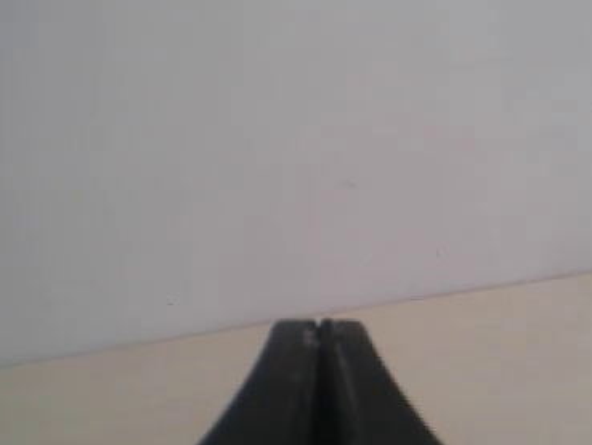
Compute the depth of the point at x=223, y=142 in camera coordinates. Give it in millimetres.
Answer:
647 mm
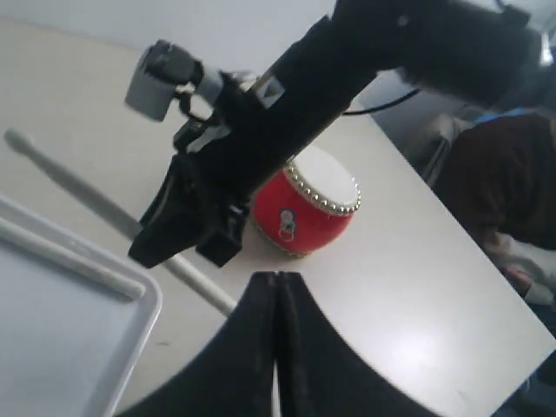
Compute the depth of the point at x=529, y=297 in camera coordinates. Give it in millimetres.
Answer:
1014 mm
